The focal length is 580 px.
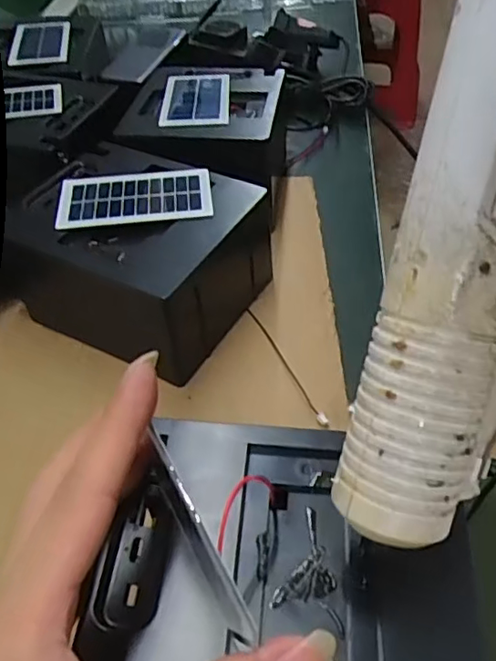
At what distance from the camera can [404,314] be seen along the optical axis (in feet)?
0.550

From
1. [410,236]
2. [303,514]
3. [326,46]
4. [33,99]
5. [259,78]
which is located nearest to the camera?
[410,236]

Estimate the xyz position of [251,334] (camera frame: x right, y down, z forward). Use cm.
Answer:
(0.2, 0.3, 38.7)

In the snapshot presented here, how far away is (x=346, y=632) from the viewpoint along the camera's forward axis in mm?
201

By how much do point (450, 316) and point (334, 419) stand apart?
184 mm

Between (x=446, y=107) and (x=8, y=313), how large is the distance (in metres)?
0.327

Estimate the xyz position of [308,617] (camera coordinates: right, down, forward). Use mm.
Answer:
(22, 103, 205)

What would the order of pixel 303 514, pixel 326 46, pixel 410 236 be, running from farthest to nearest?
pixel 326 46, pixel 303 514, pixel 410 236

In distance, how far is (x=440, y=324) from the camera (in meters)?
0.162

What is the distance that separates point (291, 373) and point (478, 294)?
0.683 feet

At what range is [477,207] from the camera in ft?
0.509

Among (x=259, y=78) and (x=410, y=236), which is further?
(x=259, y=78)

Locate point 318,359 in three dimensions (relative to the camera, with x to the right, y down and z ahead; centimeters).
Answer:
(4.6, 1.9, 37.3)

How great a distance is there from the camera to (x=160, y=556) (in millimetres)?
214

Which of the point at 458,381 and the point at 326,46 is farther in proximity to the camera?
the point at 326,46

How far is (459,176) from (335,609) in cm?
15.3

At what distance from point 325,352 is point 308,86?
1.138ft

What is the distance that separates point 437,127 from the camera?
160 millimetres

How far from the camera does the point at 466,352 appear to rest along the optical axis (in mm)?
162

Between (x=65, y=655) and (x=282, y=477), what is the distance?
11.3 cm

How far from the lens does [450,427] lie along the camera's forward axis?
0.167m

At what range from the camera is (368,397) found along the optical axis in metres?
0.177
